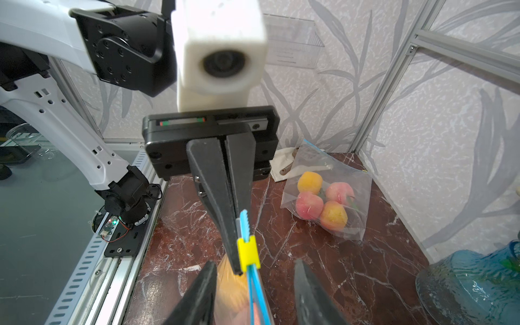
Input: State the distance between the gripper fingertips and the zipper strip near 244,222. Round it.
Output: Close to 2 cm.
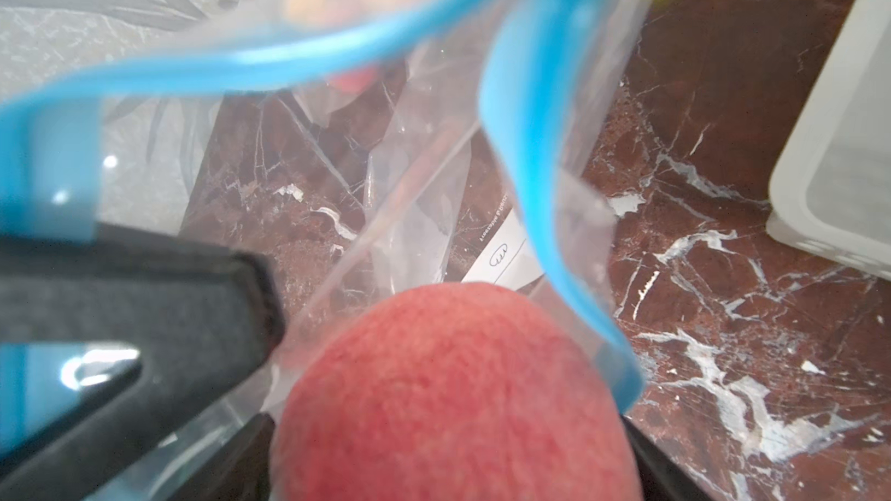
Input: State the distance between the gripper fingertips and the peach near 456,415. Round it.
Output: Close to 4 cm.
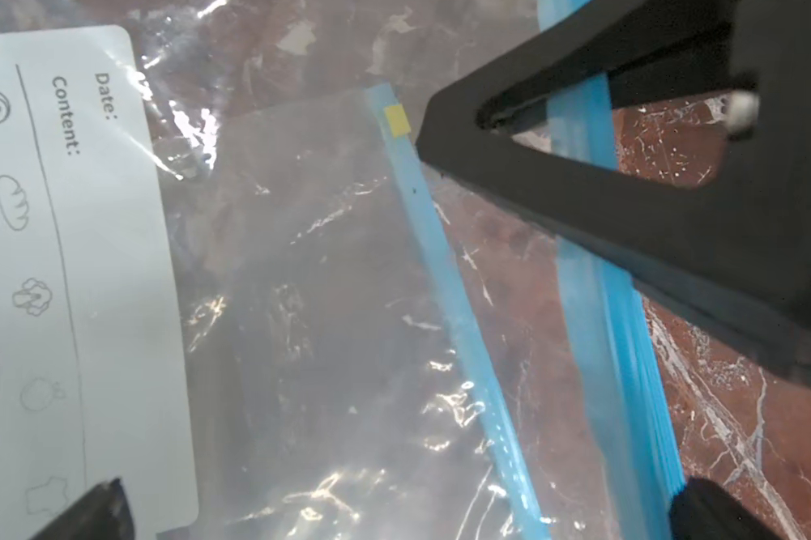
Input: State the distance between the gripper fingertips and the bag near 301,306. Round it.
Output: Close to 14 cm.
